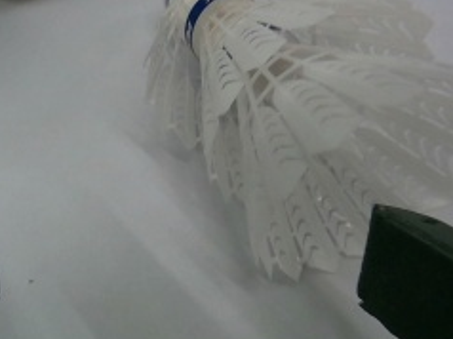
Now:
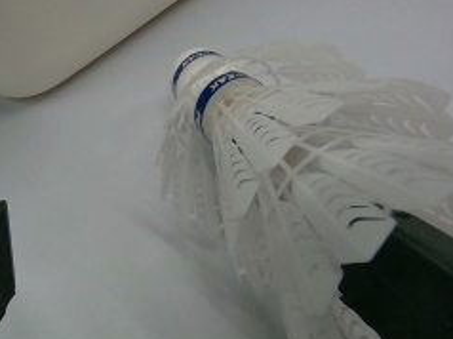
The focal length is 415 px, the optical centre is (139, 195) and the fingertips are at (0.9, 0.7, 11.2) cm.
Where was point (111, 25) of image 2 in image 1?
out of view
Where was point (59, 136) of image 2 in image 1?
[46, 39]
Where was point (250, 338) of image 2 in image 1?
[213, 240]
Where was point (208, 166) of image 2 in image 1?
[191, 82]
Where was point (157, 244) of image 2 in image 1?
[135, 153]
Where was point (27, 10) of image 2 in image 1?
out of view
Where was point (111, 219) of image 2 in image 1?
[92, 126]
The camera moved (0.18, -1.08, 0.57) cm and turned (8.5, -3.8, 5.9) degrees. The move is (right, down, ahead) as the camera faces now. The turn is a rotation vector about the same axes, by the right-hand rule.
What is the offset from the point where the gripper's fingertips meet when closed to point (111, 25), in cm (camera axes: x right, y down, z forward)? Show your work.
Match in image 1: out of view, so can't triangulate
Depth: about 21.0 cm
Right of the camera = (x - centre x) * depth / focal length = (111 - 139) * 21.0 / 415 = -1.4 cm
Down from the camera = (y - centre y) * depth / focal length = (25 - 195) * 21.0 / 415 = -8.6 cm
Offset = (right, down, depth) - fingertips = (-1.4, -8.6, 21.0) - (0.9, 0.7, 11.2) = (-2.3, -9.3, 9.8) cm
If I closed now, would that point be between the fingertips? no
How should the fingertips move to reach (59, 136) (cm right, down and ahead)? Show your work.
Match in image 1: (46, 39)
Lens distortion: small
Corrected for the turn = (46, 39) rotated by (-8.5, 3.8, -5.9) degrees = (66, 116)
Parallax in y = 116 - 136 = -20 px
Pixels from centre = 116 - 195 = -79 px
Depth = (focal length * move down - pixels from centre * move ahead) / parallax = (415 * (-1.08) - (-79) * 0.57) / (-20) = (-448.2 - (-45.03)) / (-20) = -403.17 / (-20) = 20.2 cm
Right of the camera = (x - centre x) * depth / focal length = (59 - 139) * 20.2 / 415 = -3.9 cm
Down from the camera = (y - centre y) * depth / focal length = (136 - 195) * 20.2 / 415 = -2.9 cm
Offset = (right, down, depth) - fingertips = (-3.9, -2.9, 20.2) - (0.9, 0.7, 11.2) = (-4.8, -3.6, 9.0) cm
If I closed now, would that point be between the fingertips? no
